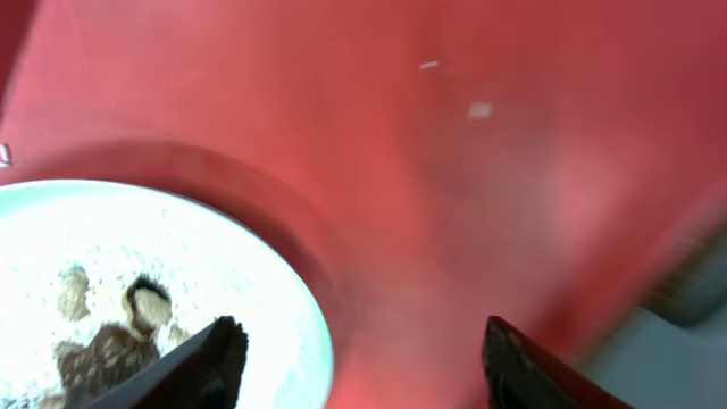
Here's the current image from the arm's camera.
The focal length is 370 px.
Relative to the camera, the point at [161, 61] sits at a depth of 142 mm.
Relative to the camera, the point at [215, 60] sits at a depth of 145 mm.
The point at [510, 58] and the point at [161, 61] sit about 146 mm from each other.
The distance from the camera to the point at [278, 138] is 161 mm.
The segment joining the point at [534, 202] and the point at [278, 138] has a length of 136 mm.
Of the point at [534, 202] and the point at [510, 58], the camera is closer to the point at [510, 58].
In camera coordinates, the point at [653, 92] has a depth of 183 mm.
